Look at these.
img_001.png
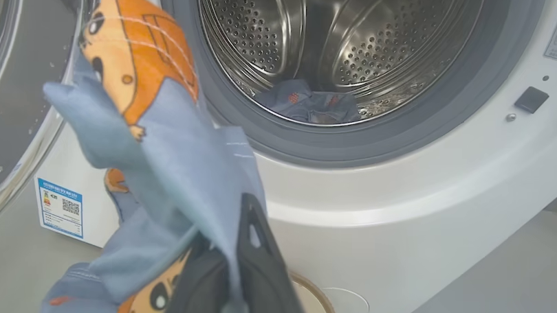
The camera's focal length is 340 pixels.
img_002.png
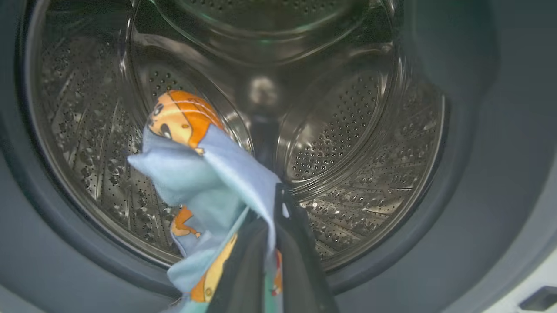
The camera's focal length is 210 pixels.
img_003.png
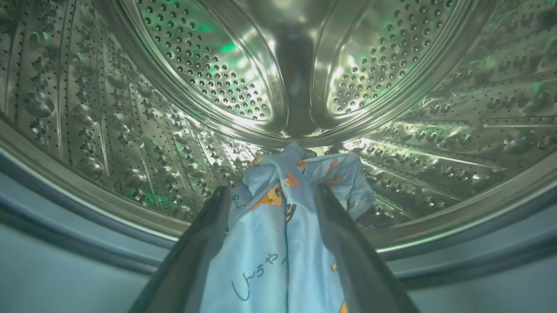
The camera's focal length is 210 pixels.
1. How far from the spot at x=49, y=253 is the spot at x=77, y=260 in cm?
Roughly 1.8 cm in a straight line.
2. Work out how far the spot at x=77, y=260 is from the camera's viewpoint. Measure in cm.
About 13.6 cm.
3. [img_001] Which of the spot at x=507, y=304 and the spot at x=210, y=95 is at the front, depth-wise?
Pretty sure it's the spot at x=210, y=95.
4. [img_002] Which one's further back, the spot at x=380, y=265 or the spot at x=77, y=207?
The spot at x=77, y=207, I'd say.
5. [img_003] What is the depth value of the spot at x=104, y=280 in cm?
The spot at x=104, y=280 sits about 14.2 cm away.
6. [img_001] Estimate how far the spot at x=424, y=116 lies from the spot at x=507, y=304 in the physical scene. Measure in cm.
I'd say 71.6 cm.
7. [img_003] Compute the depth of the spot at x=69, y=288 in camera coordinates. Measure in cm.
That's 12.5 cm.
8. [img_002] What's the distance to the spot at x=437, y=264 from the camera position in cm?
Somewhere near 12.4 cm.
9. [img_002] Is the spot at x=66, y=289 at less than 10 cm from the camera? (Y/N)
N
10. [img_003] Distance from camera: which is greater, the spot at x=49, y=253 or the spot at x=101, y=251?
The spot at x=101, y=251 is deeper.
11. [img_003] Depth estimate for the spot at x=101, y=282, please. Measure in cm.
Close to 14.0 cm.
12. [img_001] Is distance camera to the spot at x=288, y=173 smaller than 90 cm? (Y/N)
Y
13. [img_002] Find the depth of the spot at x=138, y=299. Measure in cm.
That's 19.2 cm.
